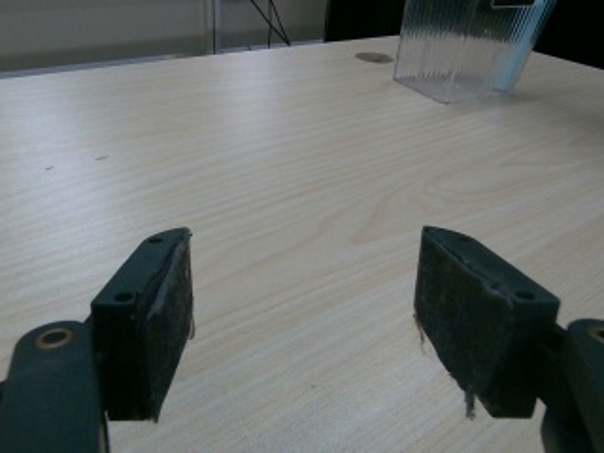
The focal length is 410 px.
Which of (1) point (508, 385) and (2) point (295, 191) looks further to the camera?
(2) point (295, 191)

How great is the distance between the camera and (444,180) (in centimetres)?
28.1

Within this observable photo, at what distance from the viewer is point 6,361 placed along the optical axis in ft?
0.450

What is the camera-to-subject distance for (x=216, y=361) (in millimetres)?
150

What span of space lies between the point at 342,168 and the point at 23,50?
4.785 ft

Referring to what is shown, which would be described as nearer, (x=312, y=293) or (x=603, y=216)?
(x=312, y=293)

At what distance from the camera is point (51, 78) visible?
1.190 feet

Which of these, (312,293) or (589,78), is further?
(589,78)

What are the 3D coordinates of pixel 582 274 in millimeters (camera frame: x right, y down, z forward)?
(142, 25, 218)

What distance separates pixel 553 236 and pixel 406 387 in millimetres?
147

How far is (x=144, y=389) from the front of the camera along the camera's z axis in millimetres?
67

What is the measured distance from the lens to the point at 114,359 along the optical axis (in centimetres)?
6.5

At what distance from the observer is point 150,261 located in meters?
0.078

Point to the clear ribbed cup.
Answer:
(469, 48)

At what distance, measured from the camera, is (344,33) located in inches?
57.75

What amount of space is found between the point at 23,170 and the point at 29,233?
0.065m

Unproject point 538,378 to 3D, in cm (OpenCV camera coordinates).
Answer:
(4.0, 2.6, 7.2)

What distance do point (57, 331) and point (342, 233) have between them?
0.170 metres
